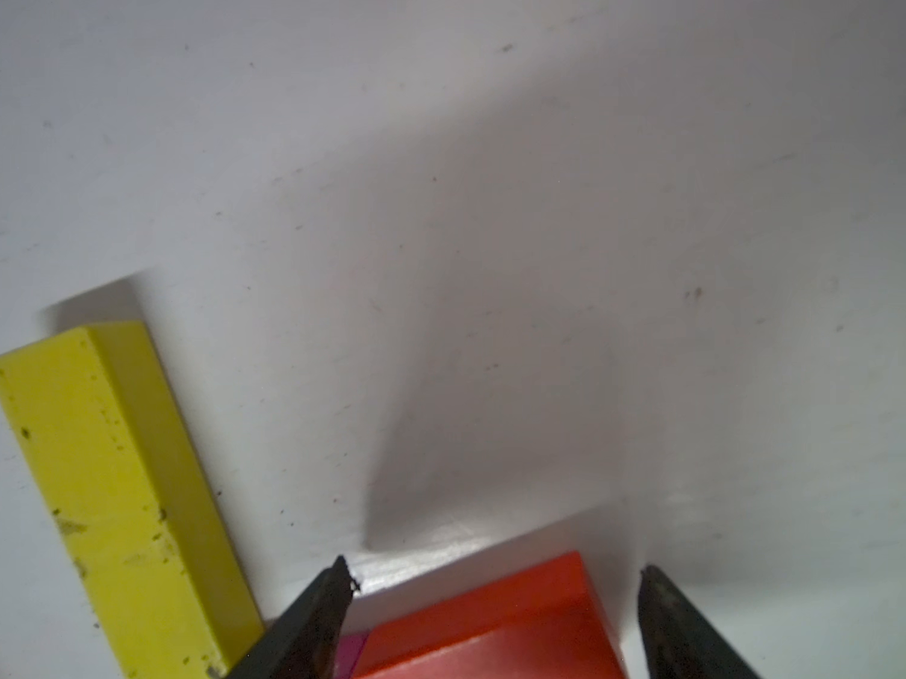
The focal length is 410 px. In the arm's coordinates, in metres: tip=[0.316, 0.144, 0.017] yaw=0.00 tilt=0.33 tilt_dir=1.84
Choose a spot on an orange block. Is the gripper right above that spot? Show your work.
Orange block: pixel (509, 653)
Spot straight below the gripper: (486, 565)
Error right in the picture ≈ 0.007 m
Error up in the picture ≈ -0.011 m
Picture right, in the arm's axes = (cos(yaw), sin(yaw)) = (cos(0.00), sin(0.00)) = (1.000, 0.000)
Picture up, in the arm's axes = (-sin(yaw), cos(yaw)) = (0.000, 1.000)
Move = error right × picture right + error up × picture up = 0.007 × (1.000, 0.000) + (-0.011) × (0.000, 1.000) = (0.007, -0.011) m
Goal = tip + move = (0.316, 0.144) + (0.007, -0.011) = (0.323, 0.133) m
Distance to move = √(0.007² + (-0.011)²) = 0.013 m
Lined up (within 0.02 m)? 0.013 < 0.02, so yes
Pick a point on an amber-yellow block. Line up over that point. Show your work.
Amber-yellow block: pixel (83, 392)
Spot straight below the gripper: (486, 565)
Error right in the picture ≈ -0.087 m
Error up in the picture ≈ 0.043 m
Picture right, in the arm's axes = (cos(yaw), sin(yaw)) = (cos(0.00), sin(0.00)) = (1.000, 0.000)
Picture up, in the arm's axes = (-sin(yaw), cos(yaw)) = (0.000, 1.000)
Move = error right × picture right + error up × picture up = -0.087 × (1.000, 0.000) + 0.043 × (0.000, 1.000) = (-0.087, 0.043) m
Goal = tip + move = (0.316, 0.144) + (-0.087, 0.043) = (0.229, 0.187) m
Distance to move = √((-0.087)² + 0.043²) = 0.097 m
Already lined up (within 0.02 m)? 0.097 ≥ 0.02, so no
